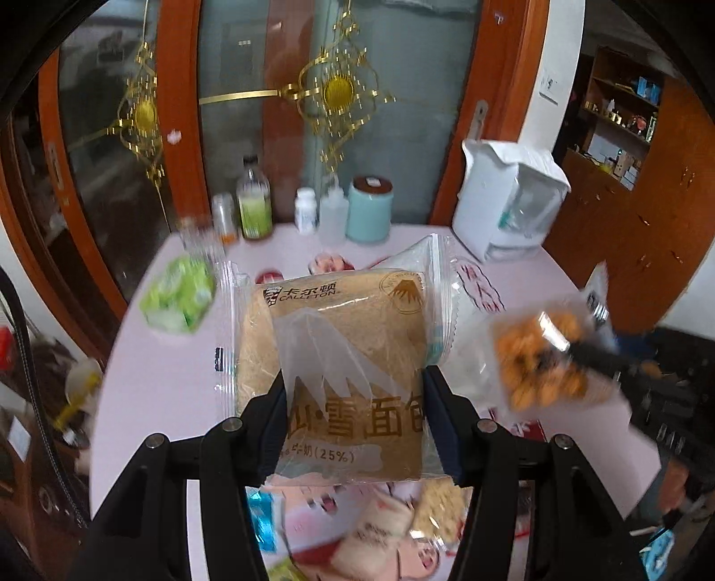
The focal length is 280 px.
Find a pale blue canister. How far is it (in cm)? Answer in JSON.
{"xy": [370, 208], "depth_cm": 55.0}
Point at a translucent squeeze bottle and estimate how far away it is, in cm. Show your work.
Position in the image: (333, 215)
Edges: (318, 217), (346, 219)
Size in pixels = sqrt((346 - 318)^2 + (219 - 217)^2) = 28 px
Actual size: about 5.8 cm
Depth = focal length * actual size / size in pixels = 280 * 5.8 / 28 = 58.0 cm
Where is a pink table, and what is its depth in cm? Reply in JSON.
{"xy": [148, 380], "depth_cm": 32.8}
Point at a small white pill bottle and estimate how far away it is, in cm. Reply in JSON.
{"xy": [306, 210], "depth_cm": 56.7}
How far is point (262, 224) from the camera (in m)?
0.544
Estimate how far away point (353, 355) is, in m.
0.109
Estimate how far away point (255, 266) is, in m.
0.526
